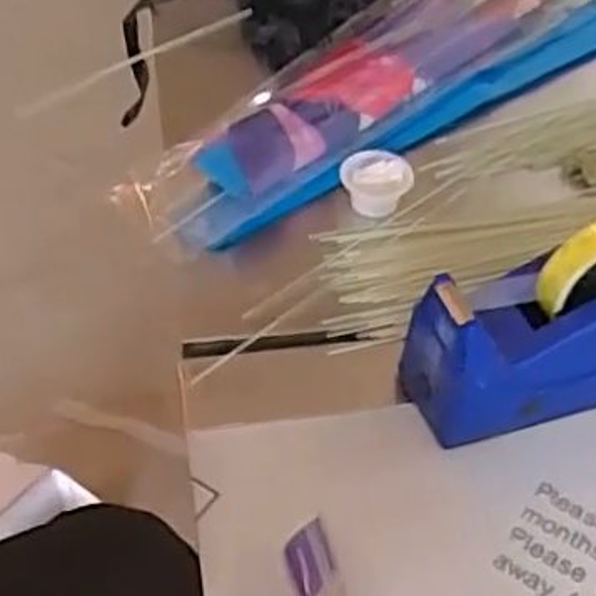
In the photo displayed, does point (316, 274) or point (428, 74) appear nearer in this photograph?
point (316, 274)

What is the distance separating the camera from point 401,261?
68.5cm

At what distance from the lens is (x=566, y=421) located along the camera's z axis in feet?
1.94

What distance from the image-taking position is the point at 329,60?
0.82 meters

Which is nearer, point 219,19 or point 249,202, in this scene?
point 249,202

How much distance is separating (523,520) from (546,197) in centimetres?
29.4

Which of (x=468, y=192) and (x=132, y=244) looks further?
(x=132, y=244)

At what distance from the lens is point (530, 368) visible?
1.819ft

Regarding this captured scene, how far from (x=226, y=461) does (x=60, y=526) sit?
10.4cm

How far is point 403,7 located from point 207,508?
533 mm

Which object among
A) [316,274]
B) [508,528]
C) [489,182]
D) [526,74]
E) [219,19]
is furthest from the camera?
[219,19]

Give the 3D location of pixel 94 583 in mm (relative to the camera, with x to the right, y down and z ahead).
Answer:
(-105, 148, 494)

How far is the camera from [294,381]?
2.059 feet

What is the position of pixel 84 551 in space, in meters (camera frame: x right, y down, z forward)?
(-0.113, 0.134, 0.503)

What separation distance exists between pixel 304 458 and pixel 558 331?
167 mm

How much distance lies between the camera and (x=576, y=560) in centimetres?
53.2

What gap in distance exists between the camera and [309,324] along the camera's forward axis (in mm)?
651

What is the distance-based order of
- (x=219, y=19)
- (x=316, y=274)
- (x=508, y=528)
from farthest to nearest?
1. (x=219, y=19)
2. (x=316, y=274)
3. (x=508, y=528)

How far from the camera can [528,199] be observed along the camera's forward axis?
745 mm

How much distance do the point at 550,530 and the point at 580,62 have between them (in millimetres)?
504

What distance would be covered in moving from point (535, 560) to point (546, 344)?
0.394 feet

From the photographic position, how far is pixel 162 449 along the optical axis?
1118mm

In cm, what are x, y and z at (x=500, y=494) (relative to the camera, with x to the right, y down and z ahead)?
(11.8, 11.5, 55.9)
